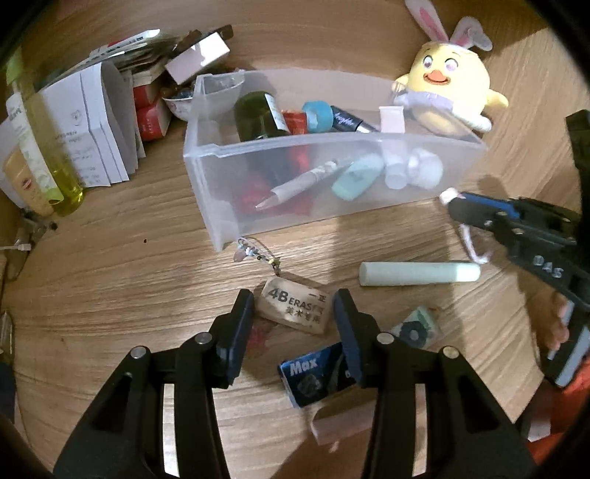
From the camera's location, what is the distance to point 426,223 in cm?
18.0

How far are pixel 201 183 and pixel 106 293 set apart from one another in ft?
0.38

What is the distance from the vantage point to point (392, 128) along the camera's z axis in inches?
8.65

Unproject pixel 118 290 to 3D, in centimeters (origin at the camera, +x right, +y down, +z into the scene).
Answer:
(-12.5, 3.7, 12.2)

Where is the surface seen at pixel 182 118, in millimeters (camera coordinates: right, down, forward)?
(-136, -146, 223)

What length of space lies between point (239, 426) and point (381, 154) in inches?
7.05

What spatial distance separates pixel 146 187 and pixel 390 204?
0.23 metres

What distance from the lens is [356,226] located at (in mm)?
171

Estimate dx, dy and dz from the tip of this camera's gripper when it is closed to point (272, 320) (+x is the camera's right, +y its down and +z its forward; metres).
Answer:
(-0.012, 0.011, -0.010)

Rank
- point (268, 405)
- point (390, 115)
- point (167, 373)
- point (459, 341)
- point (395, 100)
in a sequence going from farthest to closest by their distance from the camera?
point (395, 100), point (390, 115), point (459, 341), point (268, 405), point (167, 373)

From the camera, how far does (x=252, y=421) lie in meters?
0.09

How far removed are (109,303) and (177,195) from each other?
0.11m

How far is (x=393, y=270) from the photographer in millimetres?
135

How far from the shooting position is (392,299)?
13.7 cm

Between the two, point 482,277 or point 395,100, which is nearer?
point 482,277

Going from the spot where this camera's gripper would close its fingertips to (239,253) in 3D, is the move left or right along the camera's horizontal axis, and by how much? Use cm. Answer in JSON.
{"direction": "left", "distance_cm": 3.7}

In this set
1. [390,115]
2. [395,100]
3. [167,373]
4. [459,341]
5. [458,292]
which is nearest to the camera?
[167,373]

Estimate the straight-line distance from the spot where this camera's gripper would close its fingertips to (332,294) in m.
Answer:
0.03

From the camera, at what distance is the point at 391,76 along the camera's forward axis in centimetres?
32.0

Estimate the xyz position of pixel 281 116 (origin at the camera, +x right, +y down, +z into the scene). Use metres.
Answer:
(-0.011, -0.099, 0.165)

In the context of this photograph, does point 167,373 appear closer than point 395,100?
Yes

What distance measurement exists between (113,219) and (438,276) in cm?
27.1

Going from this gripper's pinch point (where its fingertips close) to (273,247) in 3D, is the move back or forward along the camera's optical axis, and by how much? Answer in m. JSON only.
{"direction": "forward", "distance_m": 0.024}

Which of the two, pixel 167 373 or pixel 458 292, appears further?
pixel 458 292

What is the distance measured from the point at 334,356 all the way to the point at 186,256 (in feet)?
0.37

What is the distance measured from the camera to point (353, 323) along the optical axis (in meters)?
0.08

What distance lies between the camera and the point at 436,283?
145mm
